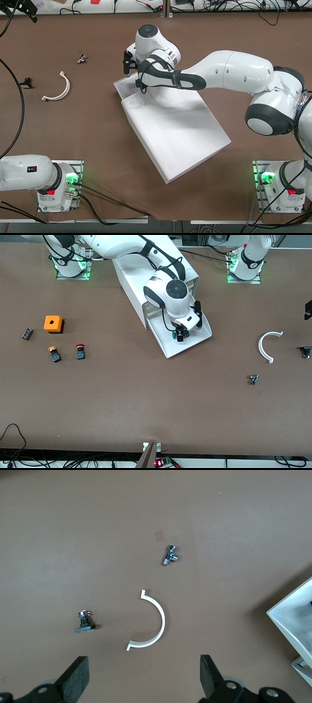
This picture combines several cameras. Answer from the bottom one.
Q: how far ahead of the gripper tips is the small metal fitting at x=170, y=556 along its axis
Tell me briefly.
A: 15.2 inches ahead.
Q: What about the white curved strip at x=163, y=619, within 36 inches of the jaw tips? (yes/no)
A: Yes.
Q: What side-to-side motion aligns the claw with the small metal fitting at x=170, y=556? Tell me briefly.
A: About 1.8 inches to the right.
